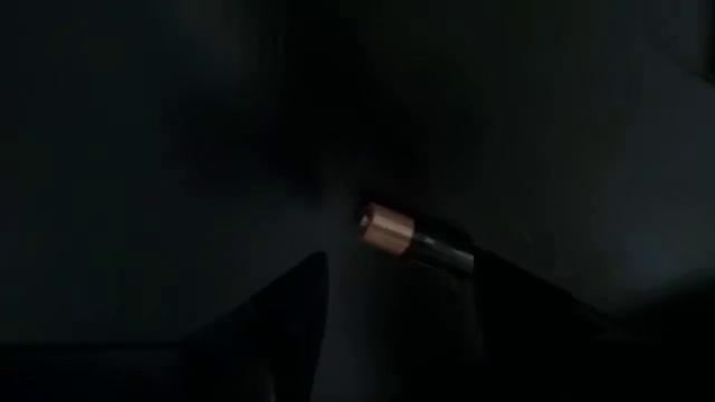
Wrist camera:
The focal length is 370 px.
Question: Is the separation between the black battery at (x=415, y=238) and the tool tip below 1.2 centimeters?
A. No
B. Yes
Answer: A

